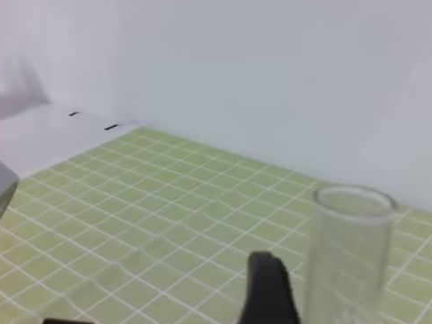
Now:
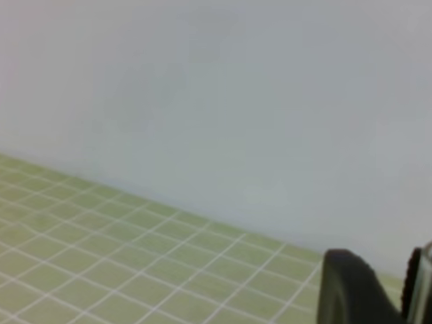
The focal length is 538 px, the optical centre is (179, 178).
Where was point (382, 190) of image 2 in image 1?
out of view
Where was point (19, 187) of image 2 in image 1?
[205, 168]
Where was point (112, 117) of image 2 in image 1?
[284, 109]
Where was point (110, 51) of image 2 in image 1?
[285, 55]
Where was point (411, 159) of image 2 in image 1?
out of view
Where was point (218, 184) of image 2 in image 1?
[383, 166]
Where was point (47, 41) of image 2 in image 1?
[227, 46]
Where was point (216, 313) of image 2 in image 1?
[395, 277]
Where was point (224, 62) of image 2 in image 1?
[394, 65]
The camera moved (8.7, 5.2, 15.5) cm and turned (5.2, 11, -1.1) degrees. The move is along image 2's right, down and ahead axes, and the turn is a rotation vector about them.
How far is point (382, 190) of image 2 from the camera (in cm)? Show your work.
Same point in image 1: out of view, so can't triangulate
Depth ≈ 53.3 cm
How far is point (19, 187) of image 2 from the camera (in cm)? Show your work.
Same point in image 1: (205, 168)
Lens distortion: small
With the camera's turn undone = (205, 168) rotated by (-5.2, -11, 1.1) degrees = (101, 217)
Shift in x = 101 - 19 = 82 px
Pixels from centre = 101 - 179 = -78 px
Depth = (focal length · move right - pixels from centre · move ahead) / shift = (538 · 8.7 - (-78) · 15.5) / 82 = (4680.6 - (-1209)) / 82 = 5889.6 / 82 = 71.8 cm
